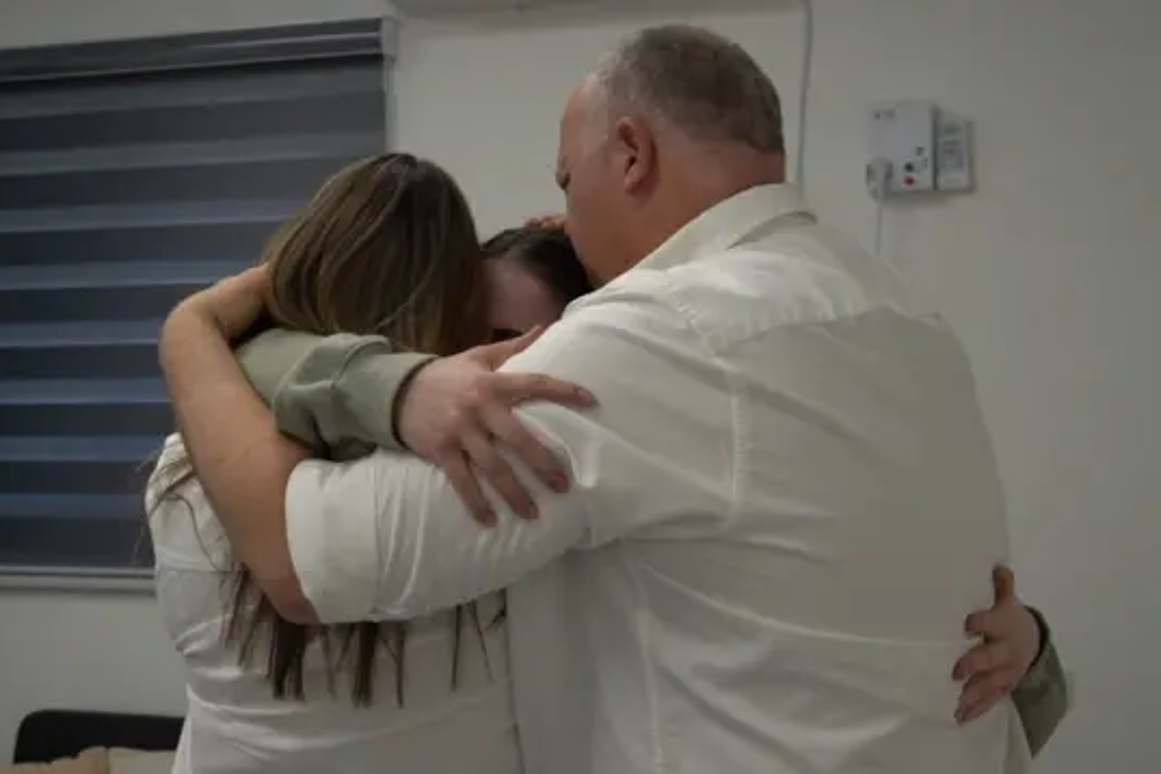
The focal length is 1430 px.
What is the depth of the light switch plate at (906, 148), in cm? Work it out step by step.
Opposite edges: (902, 102), (902, 194)
Real size ≈ 16.6 cm
Apparent size = 194 - 102 = 92 px
Depth = focal length × real size / apparent size = 1430 × 16.6 / 92 = 258.0 cm
